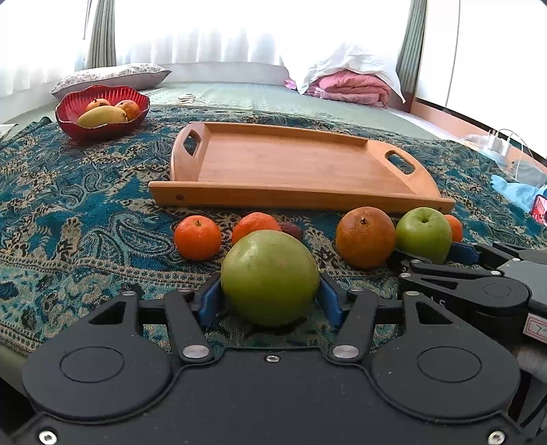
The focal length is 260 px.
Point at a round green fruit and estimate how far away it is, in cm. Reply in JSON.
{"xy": [270, 277], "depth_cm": 12.0}
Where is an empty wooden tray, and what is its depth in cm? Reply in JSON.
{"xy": [291, 164], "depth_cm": 34.8}
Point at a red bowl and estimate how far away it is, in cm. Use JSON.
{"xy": [68, 110], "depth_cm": 37.7}
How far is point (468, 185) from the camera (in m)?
0.432
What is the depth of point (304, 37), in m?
1.392
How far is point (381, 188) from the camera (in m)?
0.327
